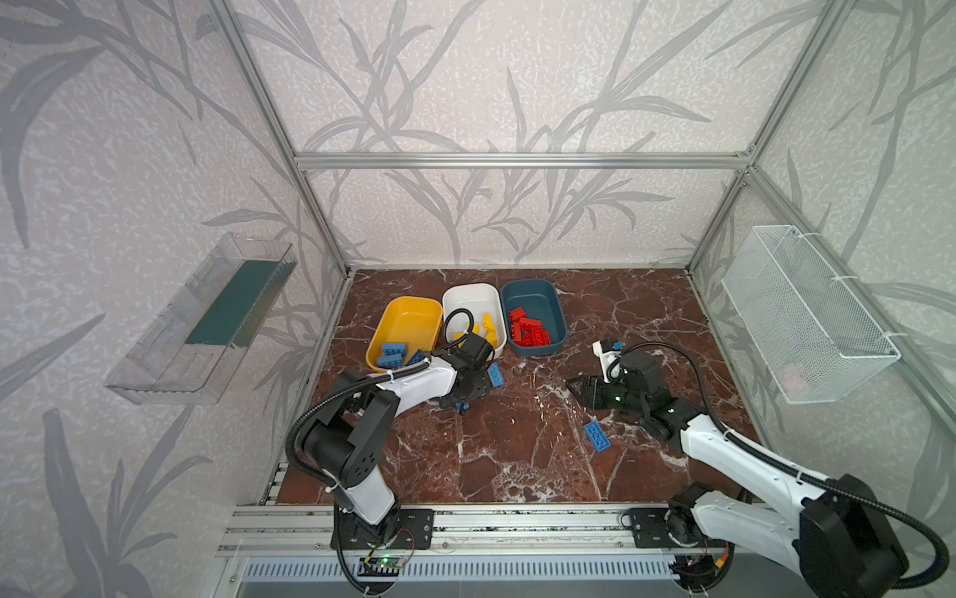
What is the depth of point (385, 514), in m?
0.639
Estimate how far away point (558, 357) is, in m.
1.020
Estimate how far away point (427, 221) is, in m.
1.136
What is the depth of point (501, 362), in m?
1.007
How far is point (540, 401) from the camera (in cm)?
93.2
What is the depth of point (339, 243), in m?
1.183
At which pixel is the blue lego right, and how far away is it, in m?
(593, 429), 0.867 m
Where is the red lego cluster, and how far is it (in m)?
(527, 332), 1.038 m
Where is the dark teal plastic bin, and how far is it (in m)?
(541, 298), 1.136 m
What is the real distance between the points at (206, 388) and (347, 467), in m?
0.277
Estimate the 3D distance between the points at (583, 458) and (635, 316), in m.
0.461
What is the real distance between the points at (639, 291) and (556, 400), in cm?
47.6
